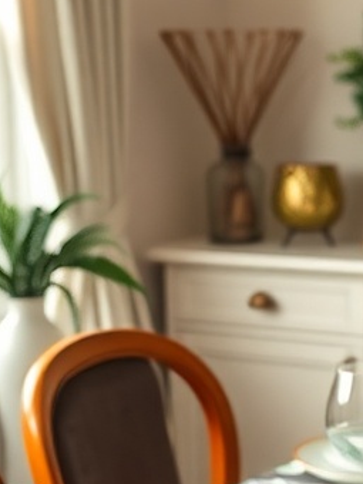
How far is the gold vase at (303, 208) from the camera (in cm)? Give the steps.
Edge pixels: (286, 162), (286, 244)
Real span ≈ 20.5 cm
Span in the image = 244 − 162 = 82 px
Focal length ≈ 1500 px
Distance from the camera = focal length × real span ÷ span in the image = 1500 × 20.5 ÷ 82 = 375.0 cm
